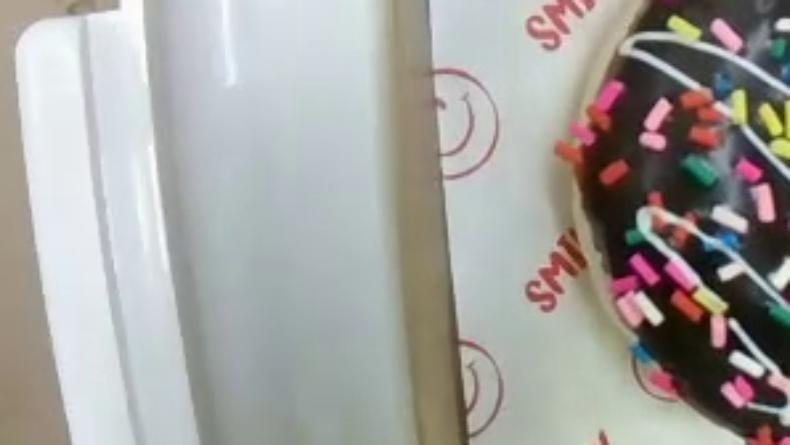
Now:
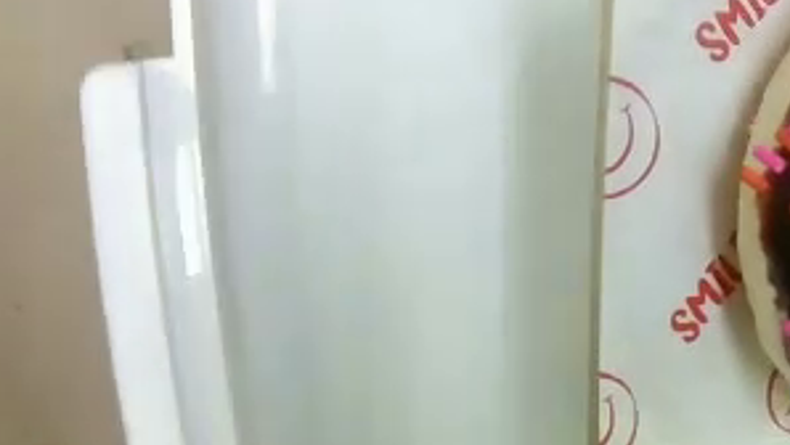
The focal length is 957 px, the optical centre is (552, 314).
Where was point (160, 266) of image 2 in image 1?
[105, 246]
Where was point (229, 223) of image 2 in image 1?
[185, 199]
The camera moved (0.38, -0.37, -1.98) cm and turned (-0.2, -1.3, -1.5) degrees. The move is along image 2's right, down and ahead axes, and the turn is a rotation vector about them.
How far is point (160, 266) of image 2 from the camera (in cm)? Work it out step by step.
Same point in image 1: (105, 246)
Lens distortion: too large to triangulate
Depth ≈ 14.5 cm
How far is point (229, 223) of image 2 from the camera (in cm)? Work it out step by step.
Same point in image 1: (185, 199)
Lens distortion: too large to triangulate
Depth ≈ 15.9 cm
